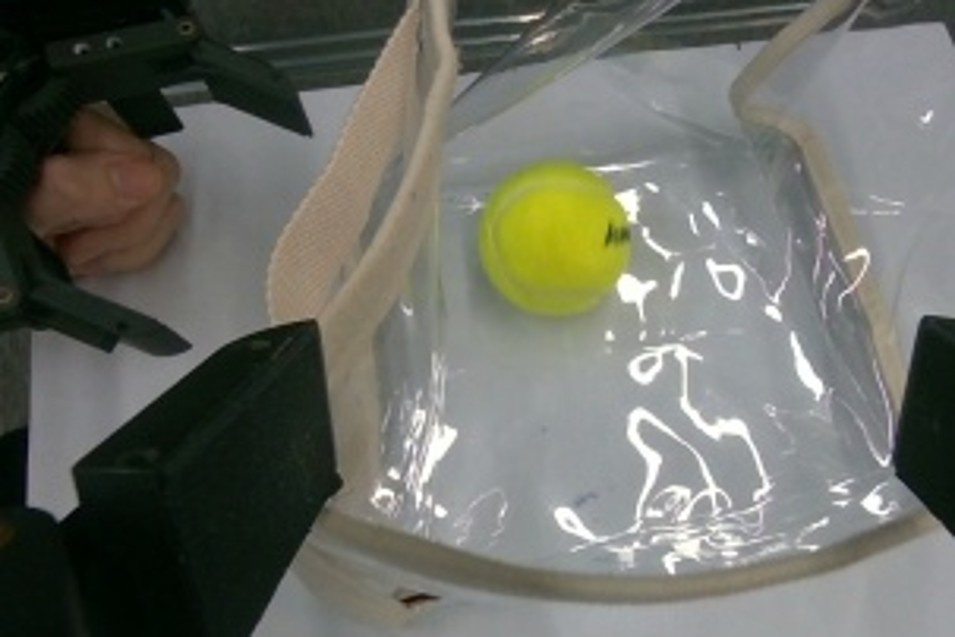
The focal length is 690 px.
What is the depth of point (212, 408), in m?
0.072
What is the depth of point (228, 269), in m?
0.335
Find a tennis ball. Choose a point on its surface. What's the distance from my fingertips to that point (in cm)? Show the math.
Where the fingertips would meet: at (620, 408), depth: about 11.2 cm
Tennis ball: at (556, 238), depth: about 28.6 cm
Forward = object depth - fingertip depth = 28.6 - 11.2 = 17.4 cm
Right of the fingertips: about -1.3 cm
Down from the fingertips: about -6.1 cm
Total distance = sqrt(forward^2 + right^2 + down^2) = sqrt(17.4^2 + (-1.3)^2 + (-6.1)^2) = 18.5 cm
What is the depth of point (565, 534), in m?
0.307
